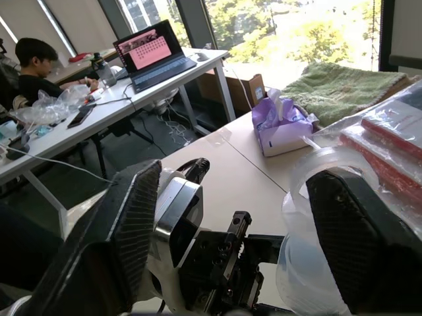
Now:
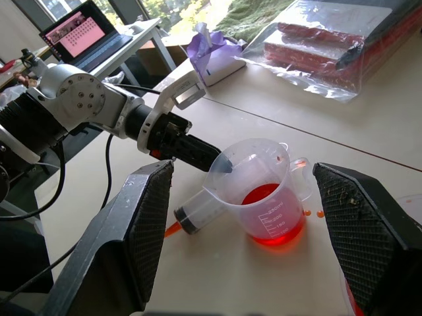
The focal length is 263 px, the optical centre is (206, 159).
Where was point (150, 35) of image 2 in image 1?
[213, 65]
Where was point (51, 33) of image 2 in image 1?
[124, 44]
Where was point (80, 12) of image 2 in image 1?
[154, 30]
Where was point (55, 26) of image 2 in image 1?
[129, 38]
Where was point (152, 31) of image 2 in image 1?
[216, 62]
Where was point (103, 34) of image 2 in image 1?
[169, 53]
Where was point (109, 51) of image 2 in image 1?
[171, 71]
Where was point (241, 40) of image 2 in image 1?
[312, 114]
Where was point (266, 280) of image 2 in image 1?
out of view
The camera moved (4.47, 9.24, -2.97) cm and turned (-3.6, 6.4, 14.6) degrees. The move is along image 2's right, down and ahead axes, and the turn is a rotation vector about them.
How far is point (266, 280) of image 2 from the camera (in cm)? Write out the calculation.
Match in image 1: out of view, so can't triangulate
Depth ≈ 25.0 cm
